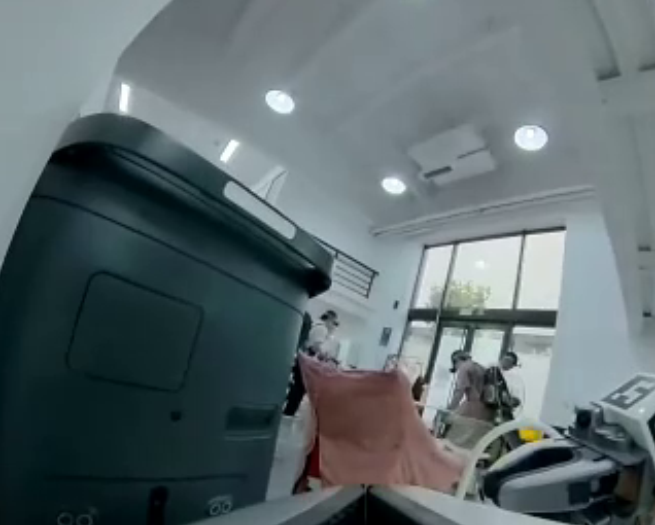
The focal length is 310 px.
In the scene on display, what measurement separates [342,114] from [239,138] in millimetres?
2367

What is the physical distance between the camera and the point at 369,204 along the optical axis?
7.83 m

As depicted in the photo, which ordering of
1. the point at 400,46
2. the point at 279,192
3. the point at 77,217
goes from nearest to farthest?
the point at 77,217 → the point at 400,46 → the point at 279,192

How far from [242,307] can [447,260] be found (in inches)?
277.00

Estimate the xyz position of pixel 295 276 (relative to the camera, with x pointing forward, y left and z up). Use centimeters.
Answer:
(58.3, 6.0, -2.6)

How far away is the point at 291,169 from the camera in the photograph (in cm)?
721.1

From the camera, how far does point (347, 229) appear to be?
7751mm

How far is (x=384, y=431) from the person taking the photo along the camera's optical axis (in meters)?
0.89

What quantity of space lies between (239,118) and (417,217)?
14.648ft

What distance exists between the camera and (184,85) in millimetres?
5584

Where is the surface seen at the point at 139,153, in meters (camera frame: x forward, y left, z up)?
(0.323, 0.206, 0.126)

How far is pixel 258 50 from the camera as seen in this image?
15.484ft

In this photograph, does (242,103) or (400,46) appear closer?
(400,46)

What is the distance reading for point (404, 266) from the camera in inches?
301.70

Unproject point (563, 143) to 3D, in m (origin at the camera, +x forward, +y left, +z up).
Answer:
(4.150, -3.611, 2.073)

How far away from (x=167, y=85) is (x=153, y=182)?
685.5 centimetres

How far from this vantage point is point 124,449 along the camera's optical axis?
1.049 ft

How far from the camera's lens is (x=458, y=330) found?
5901mm

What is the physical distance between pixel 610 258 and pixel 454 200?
10.939 feet

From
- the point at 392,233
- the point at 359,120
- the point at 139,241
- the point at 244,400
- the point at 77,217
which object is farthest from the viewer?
the point at 392,233

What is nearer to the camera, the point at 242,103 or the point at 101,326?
the point at 101,326

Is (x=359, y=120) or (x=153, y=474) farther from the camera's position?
(x=359, y=120)

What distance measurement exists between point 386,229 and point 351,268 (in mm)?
1381
